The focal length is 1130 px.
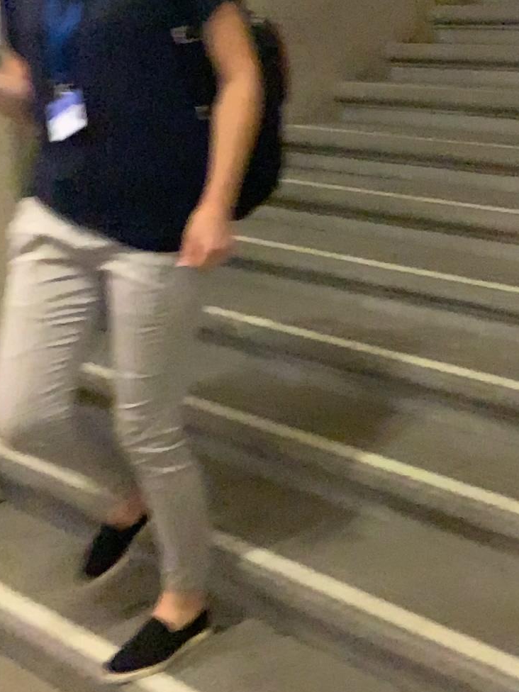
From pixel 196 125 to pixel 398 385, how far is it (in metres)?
1.12

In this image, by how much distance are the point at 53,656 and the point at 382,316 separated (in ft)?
4.46

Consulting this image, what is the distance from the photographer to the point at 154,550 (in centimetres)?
285

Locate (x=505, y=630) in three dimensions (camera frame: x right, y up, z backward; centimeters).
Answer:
(49, -57, -227)

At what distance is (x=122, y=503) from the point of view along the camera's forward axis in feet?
9.08

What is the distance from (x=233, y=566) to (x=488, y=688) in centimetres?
73

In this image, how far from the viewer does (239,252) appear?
151 inches

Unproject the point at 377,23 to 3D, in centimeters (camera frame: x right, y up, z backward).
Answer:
(48, 131, -452)

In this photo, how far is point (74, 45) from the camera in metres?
2.08

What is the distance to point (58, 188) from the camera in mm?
2145

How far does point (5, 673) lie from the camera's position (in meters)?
2.68

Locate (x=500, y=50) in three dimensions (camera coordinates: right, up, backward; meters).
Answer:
(0.94, 1.15, -4.30)

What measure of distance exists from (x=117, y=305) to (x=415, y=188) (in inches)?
69.6

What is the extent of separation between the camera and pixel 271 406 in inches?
123

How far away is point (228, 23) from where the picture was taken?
2131mm

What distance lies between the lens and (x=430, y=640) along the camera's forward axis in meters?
2.26
